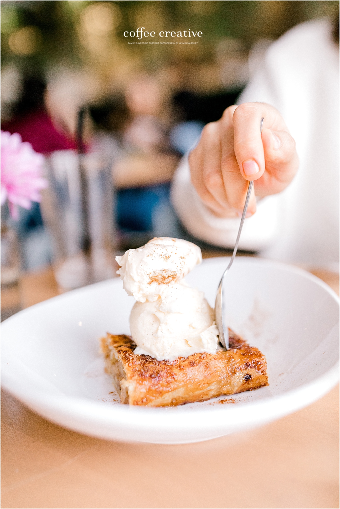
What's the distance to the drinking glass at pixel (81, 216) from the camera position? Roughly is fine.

50 centimetres

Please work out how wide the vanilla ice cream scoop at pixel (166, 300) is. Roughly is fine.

5 centimetres

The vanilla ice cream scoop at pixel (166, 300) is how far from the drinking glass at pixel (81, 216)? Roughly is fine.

22 centimetres

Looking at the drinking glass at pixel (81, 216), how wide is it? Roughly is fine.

7 centimetres

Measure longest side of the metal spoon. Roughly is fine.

15 centimetres

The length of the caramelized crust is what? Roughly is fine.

10 centimetres

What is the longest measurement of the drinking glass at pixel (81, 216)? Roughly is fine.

13 centimetres

